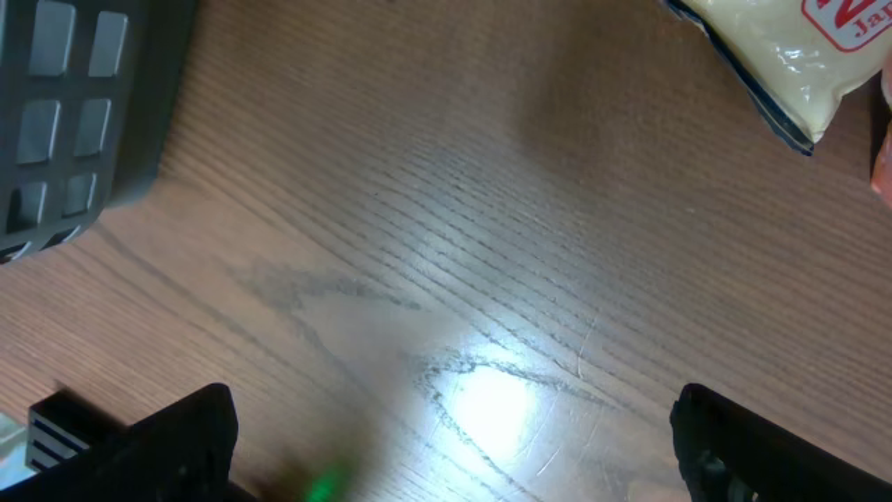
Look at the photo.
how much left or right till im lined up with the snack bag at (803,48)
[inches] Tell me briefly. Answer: Best guess: 4.1 inches right.
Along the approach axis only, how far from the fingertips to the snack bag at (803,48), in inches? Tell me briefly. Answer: Estimated 2.8 inches.
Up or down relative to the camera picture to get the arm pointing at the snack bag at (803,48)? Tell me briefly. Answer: Needs to go up.
